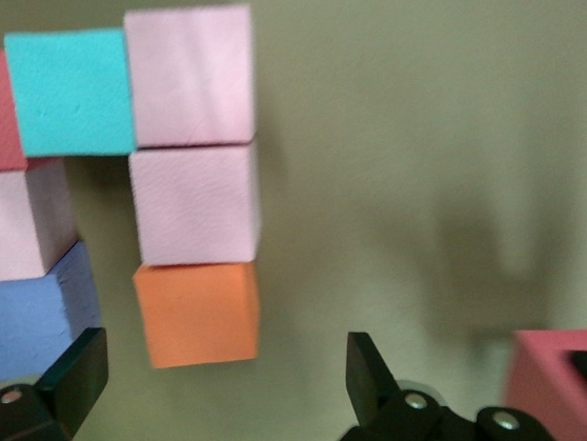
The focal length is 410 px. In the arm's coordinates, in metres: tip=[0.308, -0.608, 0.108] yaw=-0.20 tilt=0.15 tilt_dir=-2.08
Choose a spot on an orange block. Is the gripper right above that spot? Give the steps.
Orange block: at (200, 309)
Spot straight below the gripper: (238, 292)
Error right in the image ≈ -0.021 m
Error up in the image ≈ -0.010 m
Image right, in the arm's axes = (cos(yaw), sin(yaw)) = (cos(-0.20), sin(-0.20)) = (0.980, -0.199)
Image up, in the arm's axes = (-sin(yaw), cos(yaw)) = (0.199, 0.980)
Move = error right × image right + error up × image up = -0.021 × (0.980, -0.199) + (-0.010) × (0.199, 0.980) = (-0.023, -0.006) m
Goal = tip + move = (0.308, -0.608) + (-0.023, -0.006) = (0.285, -0.614) m
Length of the move = √((-0.023)² + (-0.006)²) = 0.024 m
Lined up (within 0.02 m)? 0.024 ≥ 0.02, so no
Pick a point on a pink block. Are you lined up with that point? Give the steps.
Pink block: at (190, 56)
Spot straight below the gripper: (238, 292)
Error right in the image ≈ -0.019 m
Error up in the image ≈ 0.120 m
Image right, in the arm's axes = (cos(yaw), sin(yaw)) = (cos(-0.20), sin(-0.20)) = (0.980, -0.199)
Image up, in the arm's axes = (-sin(yaw), cos(yaw)) = (0.199, 0.980)
Move = error right × image right + error up × image up = -0.019 × (0.980, -0.199) + 0.120 × (0.199, 0.980) = (0.005, 0.121) m
Goal = tip + move = (0.308, -0.608) + (0.005, 0.121) = (0.313, -0.487) m
Length of the move = √(0.005² + 0.121²) = 0.121 m
Lined up (within 0.02 m)? 0.121 ≥ 0.02, so no
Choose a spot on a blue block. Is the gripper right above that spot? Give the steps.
Blue block: at (20, 324)
Spot straight below the gripper: (238, 292)
Error right in the image ≈ -0.124 m
Error up in the image ≈ -0.020 m
Image right, in the arm's axes = (cos(yaw), sin(yaw)) = (cos(-0.20), sin(-0.20)) = (0.980, -0.199)
Image up, in the arm's axes = (-sin(yaw), cos(yaw)) = (0.199, 0.980)
Move = error right × image right + error up × image up = -0.124 × (0.980, -0.199) + (-0.020) × (0.199, 0.980) = (-0.126, 0.005) m
Goal = tip + move = (0.308, -0.608) + (-0.126, 0.005) = (0.182, -0.603) m
Length of the move = √((-0.126)² + 0.005²) = 0.126 m
Lined up (within 0.02 m)? 0.126 ≥ 0.02, so no
